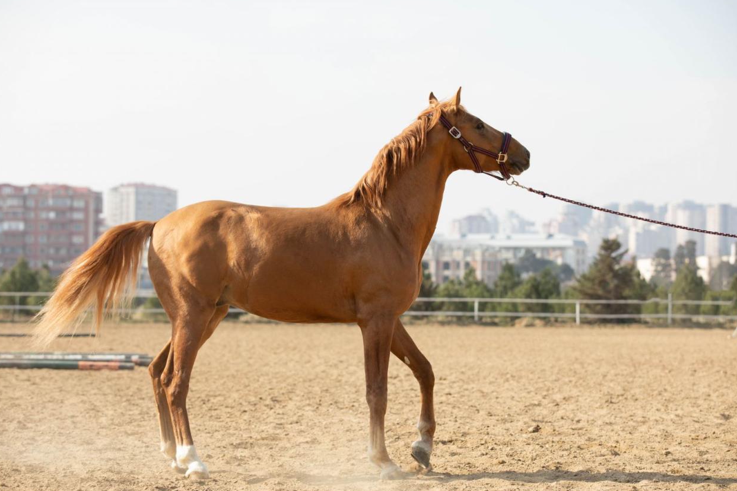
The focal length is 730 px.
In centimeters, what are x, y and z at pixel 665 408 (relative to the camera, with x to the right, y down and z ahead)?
(311, 171, 760)

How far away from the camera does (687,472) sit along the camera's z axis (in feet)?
16.3

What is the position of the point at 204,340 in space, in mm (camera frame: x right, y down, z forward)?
(-1231, 715, 5468)

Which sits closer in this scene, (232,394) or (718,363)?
(232,394)

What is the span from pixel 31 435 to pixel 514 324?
2070cm

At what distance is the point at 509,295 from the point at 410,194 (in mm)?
25078

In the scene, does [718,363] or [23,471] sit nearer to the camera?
[23,471]

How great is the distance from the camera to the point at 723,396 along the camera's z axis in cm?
833

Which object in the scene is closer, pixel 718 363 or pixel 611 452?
pixel 611 452

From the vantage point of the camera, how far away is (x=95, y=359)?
10.2m

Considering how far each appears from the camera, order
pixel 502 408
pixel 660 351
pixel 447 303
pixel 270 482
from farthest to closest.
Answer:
pixel 447 303 → pixel 660 351 → pixel 502 408 → pixel 270 482

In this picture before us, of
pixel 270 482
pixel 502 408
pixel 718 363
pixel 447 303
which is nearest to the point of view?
pixel 270 482

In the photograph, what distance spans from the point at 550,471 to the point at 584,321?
852 inches

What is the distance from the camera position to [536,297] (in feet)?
92.2

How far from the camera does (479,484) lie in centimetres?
469

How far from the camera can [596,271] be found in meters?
29.0

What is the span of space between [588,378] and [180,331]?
7024 millimetres

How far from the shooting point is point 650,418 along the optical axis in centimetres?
708

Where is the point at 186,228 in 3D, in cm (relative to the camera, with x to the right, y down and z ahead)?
(-129, -12, 514)

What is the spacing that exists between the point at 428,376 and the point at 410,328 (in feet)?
57.8

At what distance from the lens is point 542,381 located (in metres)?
9.95

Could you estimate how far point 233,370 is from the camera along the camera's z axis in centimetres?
1147

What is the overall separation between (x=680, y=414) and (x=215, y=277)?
16.3ft
